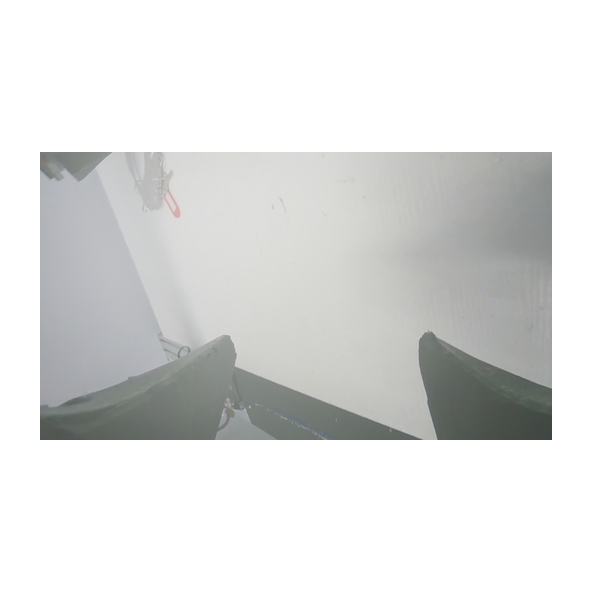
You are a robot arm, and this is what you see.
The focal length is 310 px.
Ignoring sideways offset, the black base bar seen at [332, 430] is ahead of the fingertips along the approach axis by 44 mm.
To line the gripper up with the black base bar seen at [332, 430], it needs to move 6 mm to the right.
